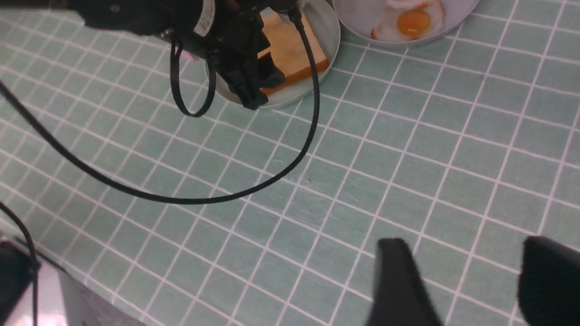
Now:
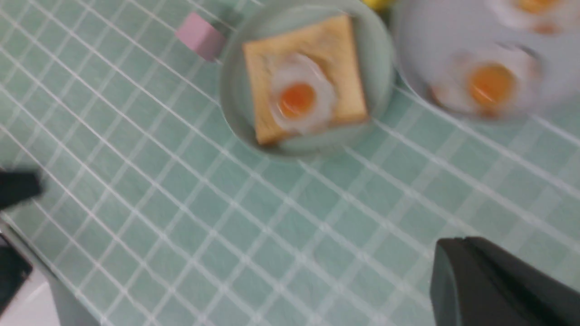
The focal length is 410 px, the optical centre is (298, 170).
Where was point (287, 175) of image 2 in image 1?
[273, 126]
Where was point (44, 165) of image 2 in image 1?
[51, 178]
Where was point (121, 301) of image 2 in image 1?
[131, 272]
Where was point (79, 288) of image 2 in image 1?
[89, 272]
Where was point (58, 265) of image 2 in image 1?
[67, 257]
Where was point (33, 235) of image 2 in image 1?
[41, 236]
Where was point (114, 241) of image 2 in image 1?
[122, 220]
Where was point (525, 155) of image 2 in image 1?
[453, 62]
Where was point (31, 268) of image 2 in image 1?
[39, 265]
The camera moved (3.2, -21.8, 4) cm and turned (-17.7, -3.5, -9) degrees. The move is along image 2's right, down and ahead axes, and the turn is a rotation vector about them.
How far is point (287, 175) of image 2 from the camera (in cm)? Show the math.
In image 1: (273, 126)
Lens distortion: small
Corrected for the turn = (273, 126) rotated by (17.7, 3.5, 9) degrees = (315, -12)
Parallax in y = -12 - 175 = -187 px
Pixels from centre = -12 - 170 = -182 px
Depth = (focal length * move down - pixels from centre * move ahead) / parallax = (410 * (-21.8) - (-182) * 4) / (-187) = (-8938 - (-728)) / (-187) = -8210 / (-187) = 43.9 cm
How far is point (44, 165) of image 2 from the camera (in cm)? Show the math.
In image 1: (51, 178)
Lens distortion: small
Corrected for the turn = (51, 178) rotated by (17.7, 3.5, 9) degrees = (83, 12)
Parallax in y = 12 - 165 = -153 px
Pixels from centre = 12 - 170 = -158 px
Depth = (focal length * move down - pixels from centre * move ahead) / parallax = (410 * (-21.8) - (-158) * 4) / (-153) = (-8938 - (-632)) / (-153) = -8306 / (-153) = 54.3 cm
